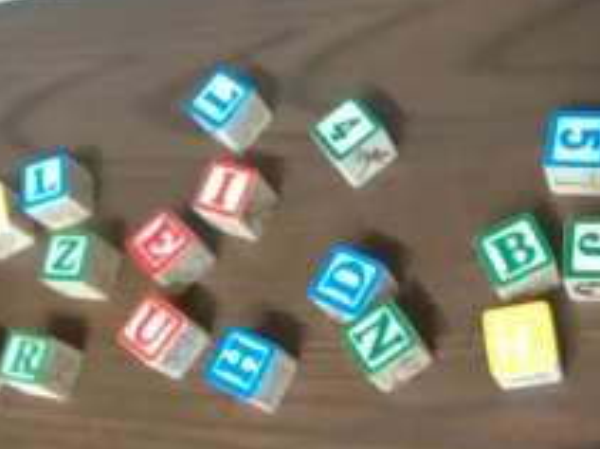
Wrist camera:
The distance between the camera and the point at (243,410) comes out to 47 centimetres.
The point at (527,387) sits 43 centimetres from the camera.
From where the picture was taken, the point at (305,115) is about 54 centimetres away.
Of the point at (487,328) and the point at (75,32), the one nearer the lens is the point at (487,328).
The actual distance between the point at (487,328) and the point at (63,100) is close to 33 centimetres.
The point at (271,137) lies at roughly 54 centimetres from the camera.
